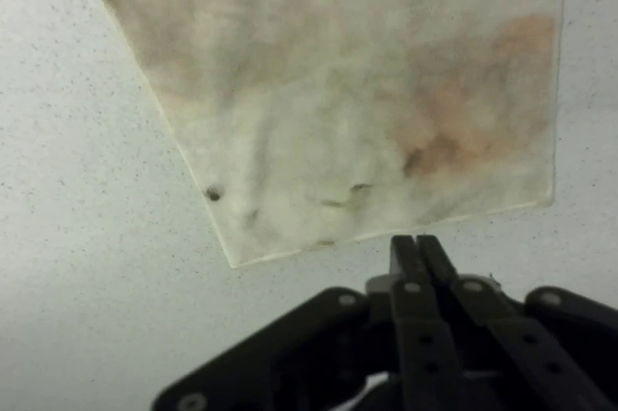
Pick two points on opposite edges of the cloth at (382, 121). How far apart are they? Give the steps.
Actual size ~ 29.8 cm
Endpoints: (166, 121), (554, 121)
Size in the image = 554 - 166 = 388 px
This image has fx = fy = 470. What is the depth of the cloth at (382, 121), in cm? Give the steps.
Depth = focal length * actual size / size in the image = 470 * 29.8 / 388 = 36.1 cm
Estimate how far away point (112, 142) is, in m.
0.37
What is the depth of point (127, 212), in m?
0.41
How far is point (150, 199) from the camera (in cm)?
40.1
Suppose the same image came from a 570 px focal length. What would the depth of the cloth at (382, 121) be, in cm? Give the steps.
Depth = focal length * actual size / size in the image = 570 * 29.8 / 388 = 43.8 cm
